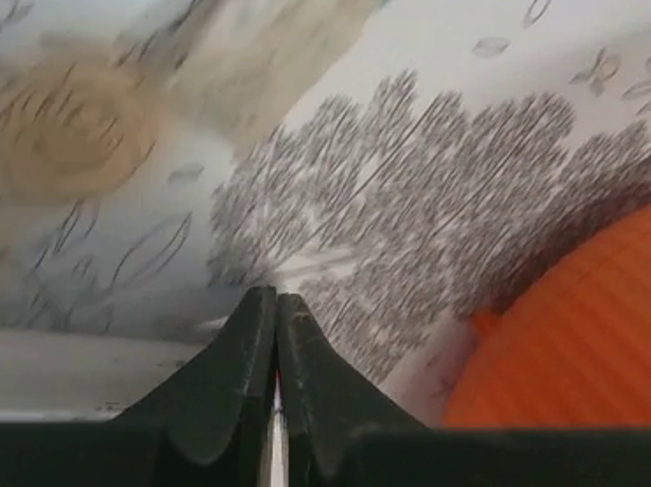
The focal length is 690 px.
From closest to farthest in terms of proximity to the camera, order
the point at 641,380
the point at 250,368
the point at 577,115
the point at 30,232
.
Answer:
the point at 250,368 < the point at 30,232 < the point at 641,380 < the point at 577,115

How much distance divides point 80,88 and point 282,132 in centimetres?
3.9

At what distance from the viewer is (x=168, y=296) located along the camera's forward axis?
0.142 metres

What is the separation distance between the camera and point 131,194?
0.124 metres

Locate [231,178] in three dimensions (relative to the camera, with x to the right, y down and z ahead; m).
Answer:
(-0.018, -0.012, 0.131)

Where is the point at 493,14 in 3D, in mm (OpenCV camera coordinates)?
(33, -45, 135)

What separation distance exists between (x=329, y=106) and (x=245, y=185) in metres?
0.022

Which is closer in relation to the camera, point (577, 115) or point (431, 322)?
point (577, 115)

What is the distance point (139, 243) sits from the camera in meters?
0.131

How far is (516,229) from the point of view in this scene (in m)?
0.178

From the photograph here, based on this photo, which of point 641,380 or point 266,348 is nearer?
point 266,348

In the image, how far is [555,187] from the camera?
17.5cm

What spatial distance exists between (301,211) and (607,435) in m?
0.112

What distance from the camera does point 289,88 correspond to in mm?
111

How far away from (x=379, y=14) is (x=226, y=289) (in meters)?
0.064

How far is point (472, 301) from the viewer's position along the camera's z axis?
0.188 metres

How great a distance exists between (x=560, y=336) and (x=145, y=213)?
0.097 metres

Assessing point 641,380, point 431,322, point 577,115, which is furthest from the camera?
point 431,322

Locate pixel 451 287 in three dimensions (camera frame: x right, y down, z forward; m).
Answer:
(0.032, 0.011, 0.181)

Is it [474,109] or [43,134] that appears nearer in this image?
[43,134]

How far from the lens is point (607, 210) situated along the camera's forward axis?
0.625ft

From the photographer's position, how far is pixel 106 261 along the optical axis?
5.11 inches

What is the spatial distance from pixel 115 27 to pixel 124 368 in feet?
0.217
